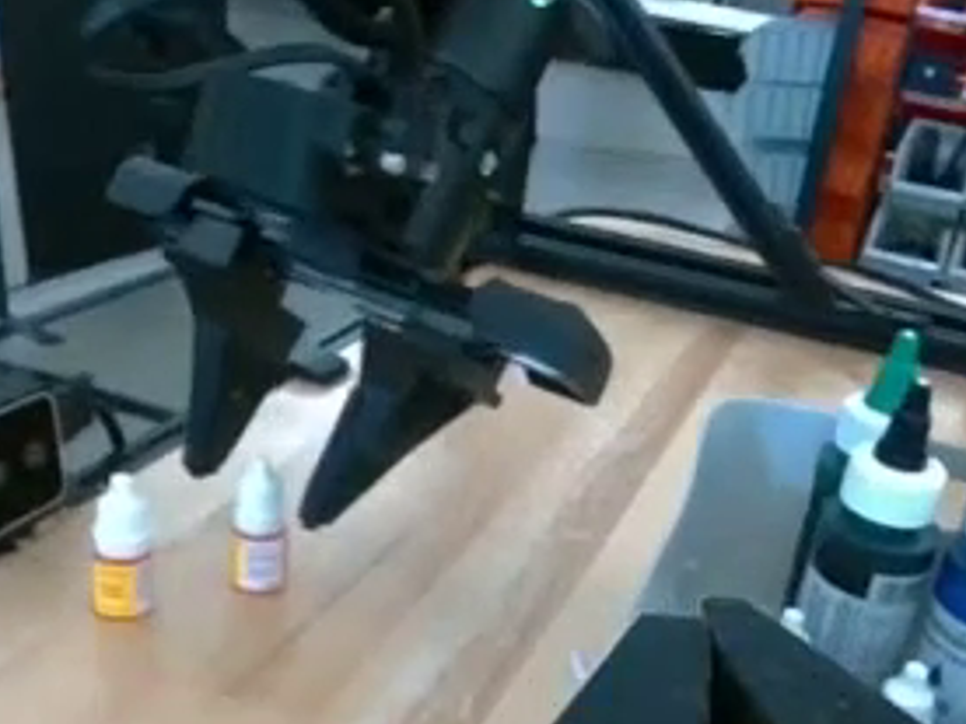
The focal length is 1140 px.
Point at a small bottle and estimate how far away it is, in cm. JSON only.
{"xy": [120, 508], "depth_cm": 35.4}
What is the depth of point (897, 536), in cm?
31.7
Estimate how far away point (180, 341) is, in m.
2.624
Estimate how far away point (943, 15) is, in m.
2.196
